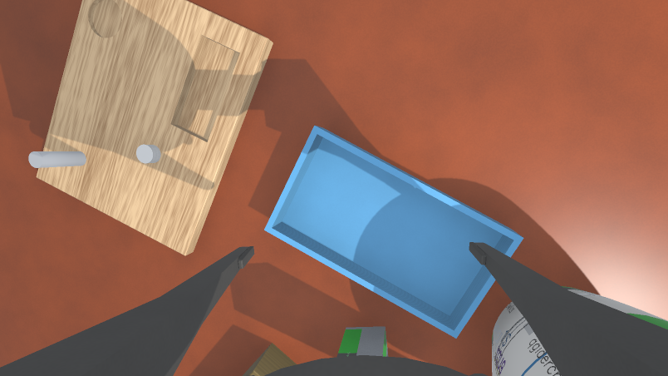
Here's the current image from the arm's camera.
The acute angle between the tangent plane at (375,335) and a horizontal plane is 90°.
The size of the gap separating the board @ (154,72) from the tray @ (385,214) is 4.6 cm.
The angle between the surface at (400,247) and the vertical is 90°.
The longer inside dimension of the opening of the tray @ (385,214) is 12.3 cm.
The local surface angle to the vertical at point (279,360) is 0°.
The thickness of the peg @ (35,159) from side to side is 1.0 cm.
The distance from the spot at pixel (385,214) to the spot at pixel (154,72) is 17.0 cm.
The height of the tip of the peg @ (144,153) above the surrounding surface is 0.7 cm.
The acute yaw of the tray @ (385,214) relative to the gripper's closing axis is 29°.
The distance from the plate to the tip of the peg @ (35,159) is 2.8 cm.
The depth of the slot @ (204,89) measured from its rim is 0.7 cm.
